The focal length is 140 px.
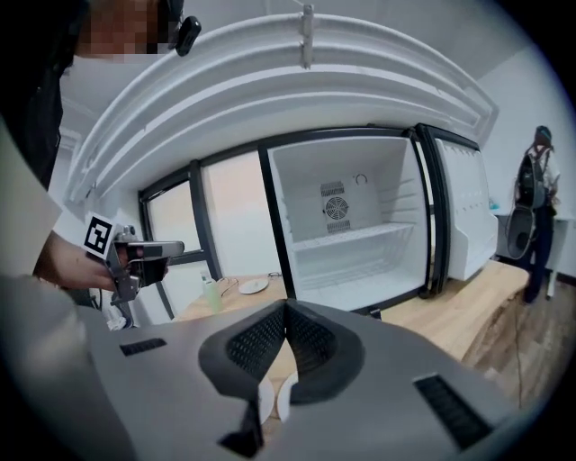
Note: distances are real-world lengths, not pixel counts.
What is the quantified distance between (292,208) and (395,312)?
46.8 cm

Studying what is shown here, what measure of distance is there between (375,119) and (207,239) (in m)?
1.83

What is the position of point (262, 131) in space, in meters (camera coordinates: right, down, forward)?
(-0.200, -0.799, 0.912)

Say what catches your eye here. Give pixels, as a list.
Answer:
- person (544, 234)

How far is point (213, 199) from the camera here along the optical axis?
113.8 cm

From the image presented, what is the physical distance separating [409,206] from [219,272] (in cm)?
137.4

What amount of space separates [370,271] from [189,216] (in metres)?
1.45

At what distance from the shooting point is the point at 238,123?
2.517 feet

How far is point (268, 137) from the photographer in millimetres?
1018

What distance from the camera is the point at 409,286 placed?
0.30 m

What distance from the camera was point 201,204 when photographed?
1.07 m

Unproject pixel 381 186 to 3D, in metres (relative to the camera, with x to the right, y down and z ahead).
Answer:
(0.337, -0.167, 0.423)

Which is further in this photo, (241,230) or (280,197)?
(241,230)

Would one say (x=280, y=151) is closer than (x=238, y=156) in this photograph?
Yes

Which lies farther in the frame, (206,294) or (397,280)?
(206,294)

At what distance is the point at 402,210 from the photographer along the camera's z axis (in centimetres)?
34.5

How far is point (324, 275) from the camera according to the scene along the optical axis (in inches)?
19.74

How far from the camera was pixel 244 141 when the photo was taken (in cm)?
100.3
